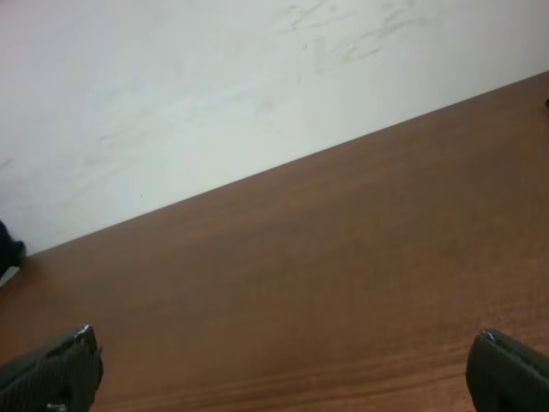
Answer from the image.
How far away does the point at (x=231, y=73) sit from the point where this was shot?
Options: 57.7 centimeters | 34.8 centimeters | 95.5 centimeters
57.7 centimeters
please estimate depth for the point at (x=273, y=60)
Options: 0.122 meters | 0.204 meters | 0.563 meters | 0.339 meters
0.563 meters
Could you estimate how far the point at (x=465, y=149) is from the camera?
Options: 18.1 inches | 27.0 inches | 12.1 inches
18.1 inches
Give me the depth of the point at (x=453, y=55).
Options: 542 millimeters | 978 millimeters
542 millimeters
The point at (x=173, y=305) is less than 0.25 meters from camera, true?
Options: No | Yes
No
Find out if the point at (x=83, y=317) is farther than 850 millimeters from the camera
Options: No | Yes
No
